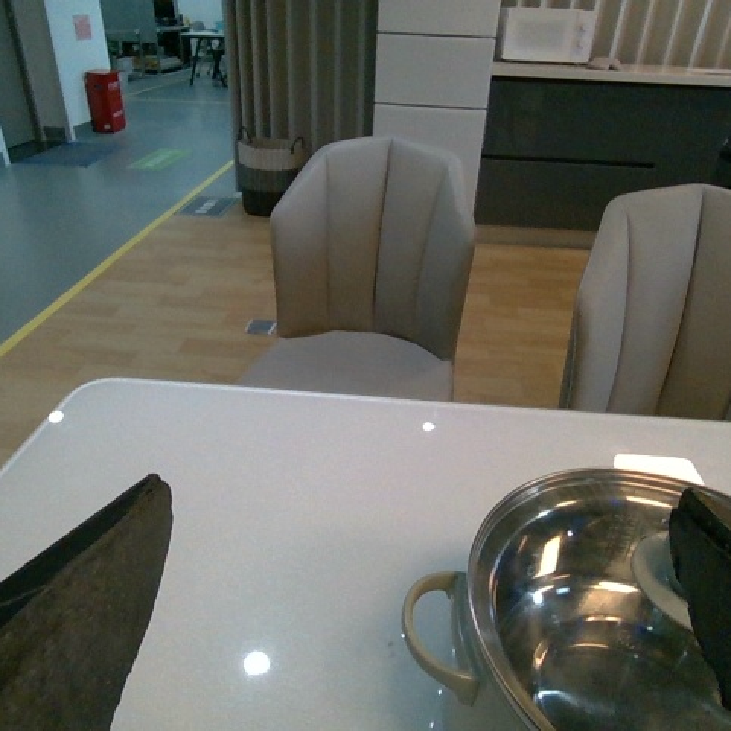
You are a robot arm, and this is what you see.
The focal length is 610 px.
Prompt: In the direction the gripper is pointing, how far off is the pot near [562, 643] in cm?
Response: I'd say 18.9 centimeters.

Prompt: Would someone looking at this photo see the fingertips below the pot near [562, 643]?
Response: No.

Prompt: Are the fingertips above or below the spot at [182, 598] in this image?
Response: In the image, the fingertips are above the spot at [182, 598].

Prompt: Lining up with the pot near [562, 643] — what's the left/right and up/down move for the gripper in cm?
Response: You'd go 12.9 centimeters to the right and 29.7 centimeters down.

